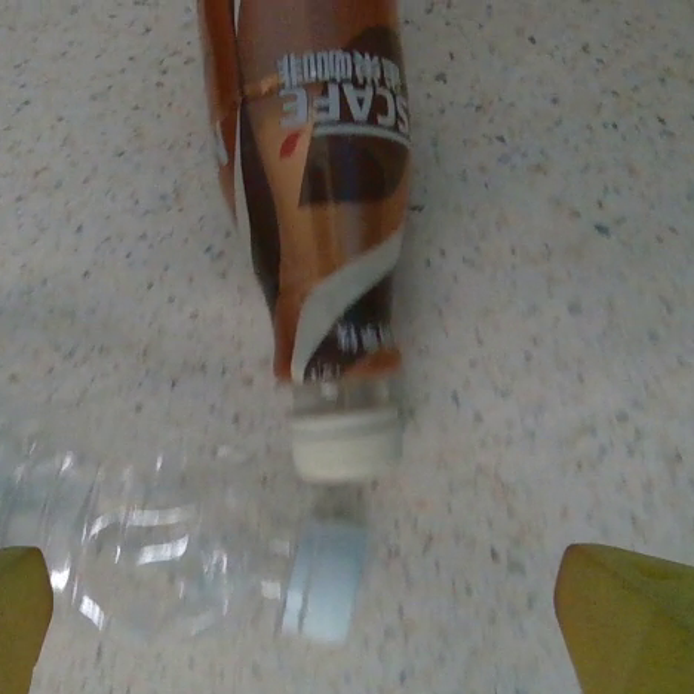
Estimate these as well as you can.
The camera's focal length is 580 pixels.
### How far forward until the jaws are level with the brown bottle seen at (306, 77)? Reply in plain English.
9.2 centimetres forward.

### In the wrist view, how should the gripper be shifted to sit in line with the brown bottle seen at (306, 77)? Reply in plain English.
I'd say 0.2 centimetres to the right and 7.2 centimetres up.

